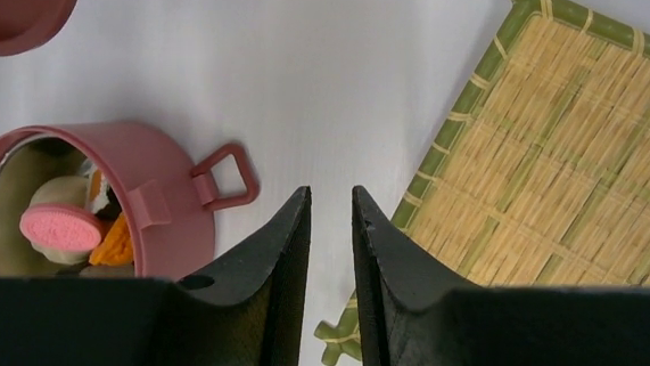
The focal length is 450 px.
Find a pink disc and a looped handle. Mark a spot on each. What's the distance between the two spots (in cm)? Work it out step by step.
Pink disc: at (68, 228), depth ≈ 26.2 cm
Looped handle: at (212, 200), depth ≈ 28.1 cm
Gap in the image plane ≈ 8.2 cm
Depth gap = 28.1 − 26.2 = 1.9 cm
Total distance = √(gap in the image plane² + depth gap²) = √(8.2² + 1.9²) = 8.4 cm
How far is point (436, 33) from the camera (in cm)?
23.6
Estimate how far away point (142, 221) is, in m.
0.23
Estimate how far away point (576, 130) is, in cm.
21.0
